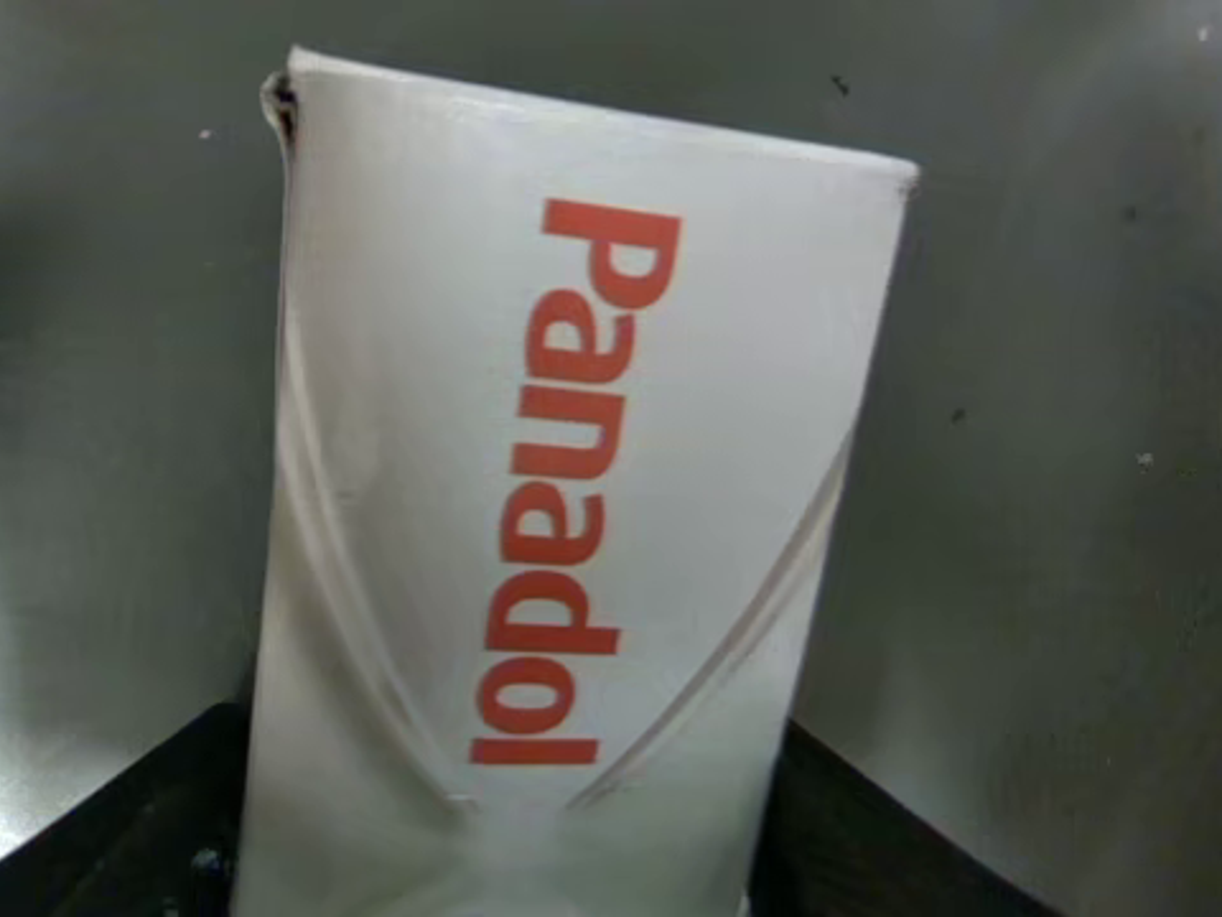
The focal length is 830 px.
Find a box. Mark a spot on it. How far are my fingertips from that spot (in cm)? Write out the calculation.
Where the fingertips would meet: pixel (482, 751), depth ~ 9.5 cm
Box: pixel (581, 294), depth ~ 6.4 cm
Ahead = object depth - fingertip depth = 6.4 - 9.5 = -3.1 cm
Right of the fingertips ~ 0.8 cm
Down from the fingertips ~ -4.6 cm
Distance = sqrt(ahead**2 + right**2 + down**2) = sqrt((-3.1)**2 + 0.8**2 + (-4.6)**2) = 5.6 cm
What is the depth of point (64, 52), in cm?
7.3
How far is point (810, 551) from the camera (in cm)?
7.3
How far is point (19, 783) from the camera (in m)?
0.090
